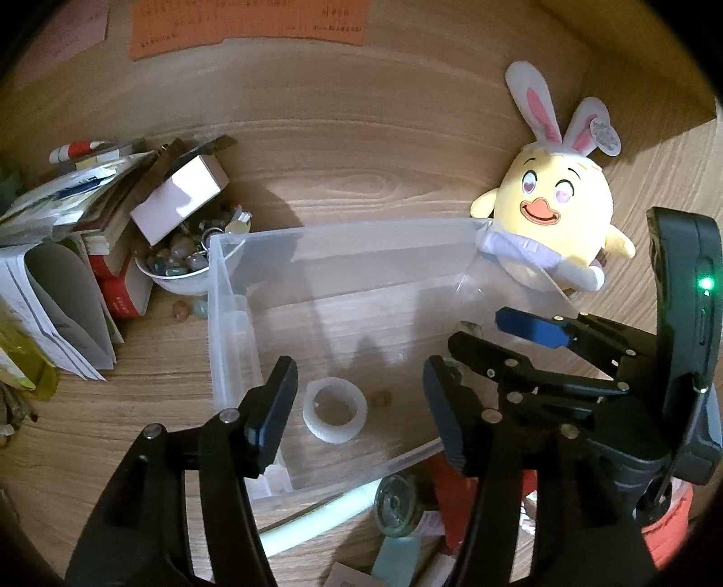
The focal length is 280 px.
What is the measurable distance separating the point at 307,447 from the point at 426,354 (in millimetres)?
120

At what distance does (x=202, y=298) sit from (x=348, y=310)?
12.8cm

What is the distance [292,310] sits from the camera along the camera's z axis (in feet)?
0.762

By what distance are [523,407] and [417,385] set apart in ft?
0.386

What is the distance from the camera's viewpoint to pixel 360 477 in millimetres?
88

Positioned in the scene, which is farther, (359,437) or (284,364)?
(359,437)

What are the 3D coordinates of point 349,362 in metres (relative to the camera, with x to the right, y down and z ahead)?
(-0.009, 0.053, 0.208)

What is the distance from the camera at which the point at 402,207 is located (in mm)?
323

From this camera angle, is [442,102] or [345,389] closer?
[345,389]

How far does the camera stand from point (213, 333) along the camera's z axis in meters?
0.118

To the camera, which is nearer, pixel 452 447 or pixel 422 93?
pixel 452 447

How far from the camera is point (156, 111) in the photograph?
0.153 metres

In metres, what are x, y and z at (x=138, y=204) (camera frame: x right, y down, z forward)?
(-0.155, -0.061, 0.140)

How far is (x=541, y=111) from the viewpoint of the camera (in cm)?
22.0

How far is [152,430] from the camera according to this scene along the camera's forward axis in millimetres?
61

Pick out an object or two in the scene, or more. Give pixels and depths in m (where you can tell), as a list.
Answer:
- tape roll (335, 410): 0.168 m
- clear bin (343, 252)
- wooden desk (361, 171): 0.274 m

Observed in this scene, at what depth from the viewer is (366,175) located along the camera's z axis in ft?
0.912

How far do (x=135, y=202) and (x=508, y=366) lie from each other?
258 mm
